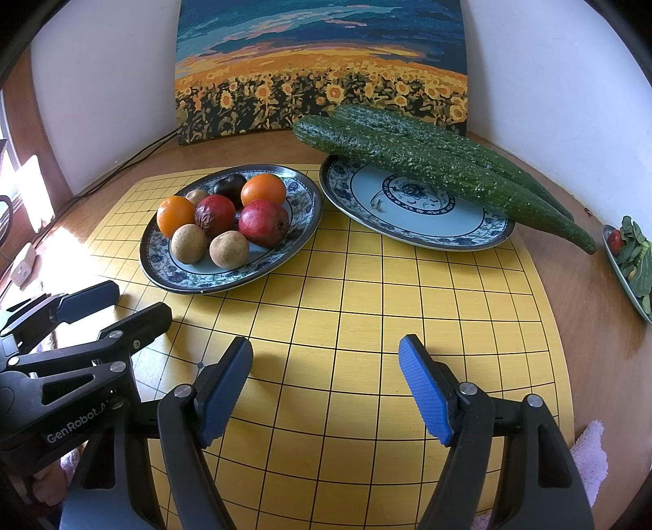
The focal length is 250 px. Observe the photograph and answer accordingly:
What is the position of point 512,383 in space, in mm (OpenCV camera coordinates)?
(102, 60, 100)

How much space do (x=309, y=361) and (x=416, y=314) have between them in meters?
0.064

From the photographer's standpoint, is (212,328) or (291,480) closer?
(291,480)

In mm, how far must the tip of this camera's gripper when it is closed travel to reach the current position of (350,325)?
14

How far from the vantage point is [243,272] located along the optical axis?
0.145m

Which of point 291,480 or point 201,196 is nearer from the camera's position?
point 291,480

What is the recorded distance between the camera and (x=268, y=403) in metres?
0.104

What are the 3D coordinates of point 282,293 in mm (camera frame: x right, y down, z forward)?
(-26, 11, 143)

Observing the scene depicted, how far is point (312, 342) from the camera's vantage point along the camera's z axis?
124 millimetres

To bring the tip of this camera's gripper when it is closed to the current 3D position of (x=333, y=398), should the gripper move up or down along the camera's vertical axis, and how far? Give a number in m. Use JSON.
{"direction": "down", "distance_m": 0.021}

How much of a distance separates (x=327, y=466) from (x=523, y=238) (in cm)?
23.0

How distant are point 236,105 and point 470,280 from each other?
1.278 feet

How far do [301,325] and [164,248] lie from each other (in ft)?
0.412

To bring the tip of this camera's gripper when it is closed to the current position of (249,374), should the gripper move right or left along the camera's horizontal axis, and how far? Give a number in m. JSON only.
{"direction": "left", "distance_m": 0.039}

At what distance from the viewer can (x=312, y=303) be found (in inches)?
5.45

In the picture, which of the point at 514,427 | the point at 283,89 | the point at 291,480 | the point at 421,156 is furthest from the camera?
the point at 283,89

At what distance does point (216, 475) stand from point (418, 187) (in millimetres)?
249

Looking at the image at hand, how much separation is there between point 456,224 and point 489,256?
3.6 cm

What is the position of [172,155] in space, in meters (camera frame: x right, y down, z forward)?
(-0.251, -0.193, 0.318)

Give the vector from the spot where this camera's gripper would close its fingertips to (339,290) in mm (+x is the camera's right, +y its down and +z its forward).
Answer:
(6, -27, 15)

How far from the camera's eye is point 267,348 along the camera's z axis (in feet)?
0.400

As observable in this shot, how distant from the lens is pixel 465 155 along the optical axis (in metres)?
0.172

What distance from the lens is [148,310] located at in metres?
0.109

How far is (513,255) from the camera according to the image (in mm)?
159

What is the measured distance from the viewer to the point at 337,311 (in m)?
0.135

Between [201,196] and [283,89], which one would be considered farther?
[283,89]

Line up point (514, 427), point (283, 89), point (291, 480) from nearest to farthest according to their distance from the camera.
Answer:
point (514, 427)
point (291, 480)
point (283, 89)
